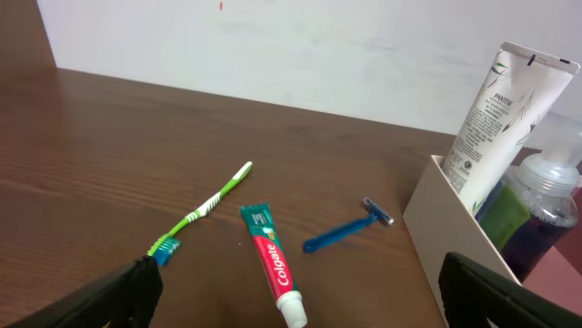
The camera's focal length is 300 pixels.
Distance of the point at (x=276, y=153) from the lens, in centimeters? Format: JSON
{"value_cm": 45}
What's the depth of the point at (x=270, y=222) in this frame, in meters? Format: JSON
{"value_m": 0.31}
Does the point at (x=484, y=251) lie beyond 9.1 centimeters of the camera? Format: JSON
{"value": true}
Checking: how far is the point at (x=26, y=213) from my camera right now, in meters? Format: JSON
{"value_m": 0.30}
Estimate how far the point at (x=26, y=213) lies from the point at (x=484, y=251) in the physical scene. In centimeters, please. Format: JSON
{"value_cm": 42}
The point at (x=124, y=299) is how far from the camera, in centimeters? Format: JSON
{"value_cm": 8}
